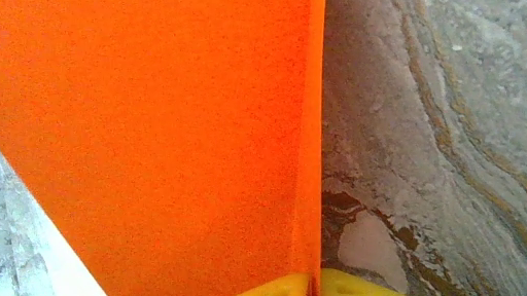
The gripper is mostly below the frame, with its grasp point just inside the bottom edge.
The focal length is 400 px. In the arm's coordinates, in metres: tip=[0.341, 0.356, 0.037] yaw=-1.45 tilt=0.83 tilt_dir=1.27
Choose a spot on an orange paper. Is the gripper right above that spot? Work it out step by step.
Orange paper: pixel (150, 81)
Where the gripper would land: (359, 266)
Error right in the image ≈ -0.045 m
Error up in the image ≈ 0.050 m
Image right, in the arm's axes = (cos(yaw), sin(yaw)) = (cos(-1.45), sin(-1.45)) = (0.121, -0.993)
Image up, in the arm's axes = (-sin(yaw), cos(yaw)) = (0.993, 0.121)
Move = error right × image right + error up × image up = -0.045 × (0.121, -0.993) + 0.050 × (0.993, 0.121) = (0.044, 0.051) m
Target = tip + move = (0.341, 0.356) + (0.044, 0.051) = (0.385, 0.407) m
Distance to move = √(0.044² + 0.051²) = 0.067 m
Lined up (within 0.02 m)? 0.067 ≥ 0.02, so no
